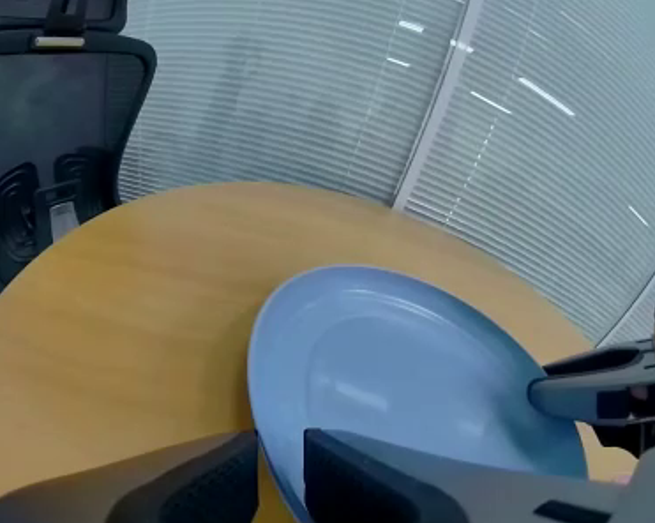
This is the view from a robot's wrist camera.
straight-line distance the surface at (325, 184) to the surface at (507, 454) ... 795 mm.
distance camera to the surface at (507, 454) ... 155 mm.
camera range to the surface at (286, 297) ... 157 mm.
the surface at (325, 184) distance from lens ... 840 mm.
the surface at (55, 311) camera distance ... 139 mm.
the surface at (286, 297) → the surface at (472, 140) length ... 823 mm.
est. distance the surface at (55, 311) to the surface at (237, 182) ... 437 mm.
